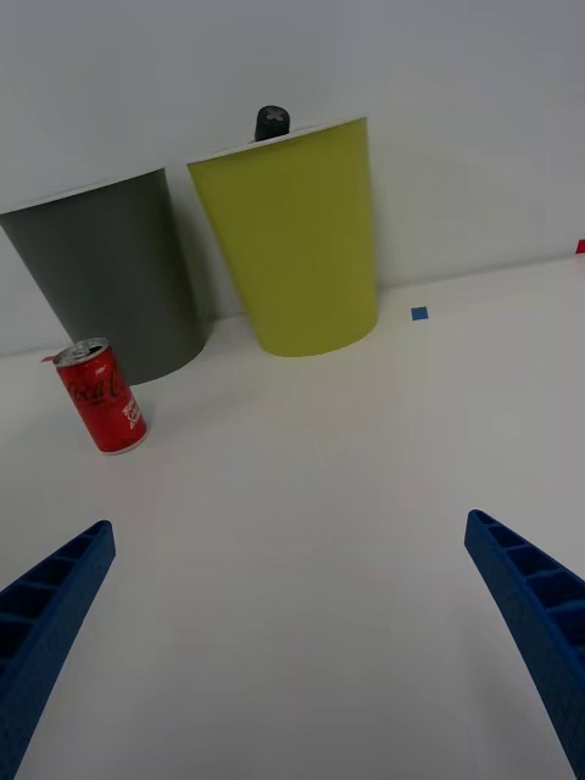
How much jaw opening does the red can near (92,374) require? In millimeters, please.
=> 49 mm.
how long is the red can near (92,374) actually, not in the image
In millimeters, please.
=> 113 mm.
